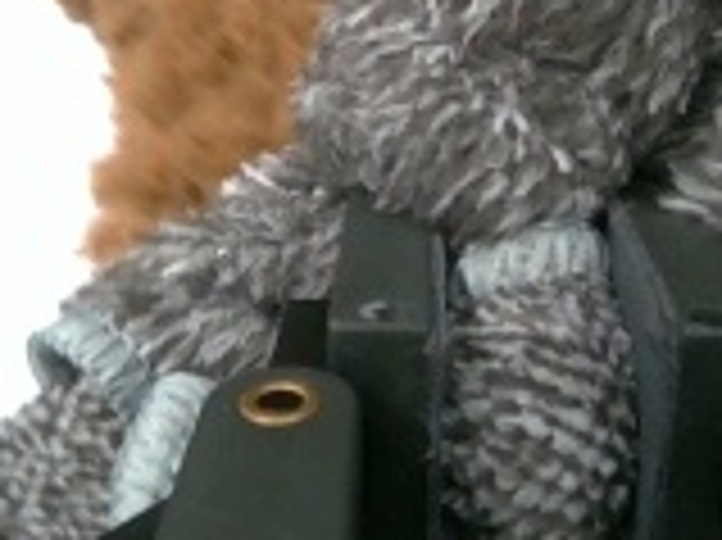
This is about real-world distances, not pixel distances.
Input: Kindly provide the distance between the spot at pixel (x=420, y=383) and the spot at pixel (x=229, y=496). Tell me briefly.
Output: Roughly 2.0 centimetres.
Input: In this image, which is closer: the spot at pixel (x=424, y=220) or the spot at pixel (x=229, y=496)? Tell me briefly.
Output: The spot at pixel (x=229, y=496), by the look of it.
Input: How far is the spot at pixel (x=420, y=383) from me, looking through this camera? Tell me briefly.
Output: I'd estimate 7.6 centimetres.
Input: Camera-to-spot at pixel (x=406, y=351) range? Tell me briefly.
Output: That's 7.6 centimetres.
Input: does the spot at pixel (x=329, y=378) exceed 20 centimetres in distance from the camera
Output: no
